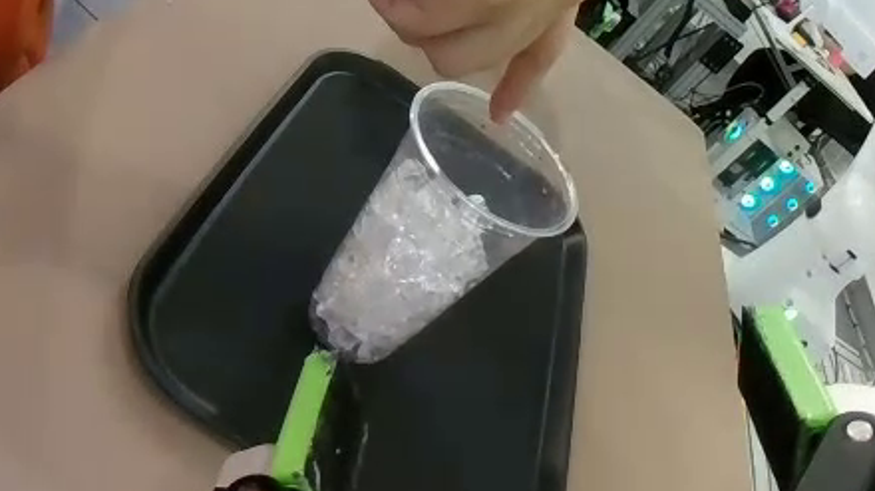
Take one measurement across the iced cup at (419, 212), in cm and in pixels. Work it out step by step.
Real size ≈ 14.1 cm
Edge pixels: (321, 281), (537, 129)
Size in pixels = √((537 − 321)² + (281 − 129)²) = 264 px
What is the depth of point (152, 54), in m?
0.423
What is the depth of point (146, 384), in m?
0.293
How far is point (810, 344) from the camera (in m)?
0.906
